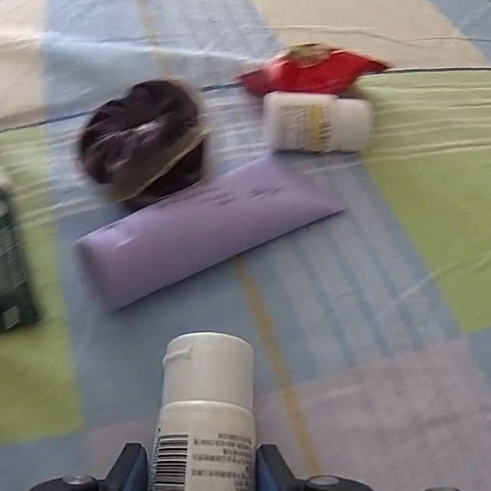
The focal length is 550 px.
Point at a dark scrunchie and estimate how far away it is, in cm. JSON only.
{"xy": [142, 144], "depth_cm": 20.4}
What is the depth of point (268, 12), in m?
0.328
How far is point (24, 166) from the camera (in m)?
0.249
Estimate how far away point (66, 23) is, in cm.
32.3
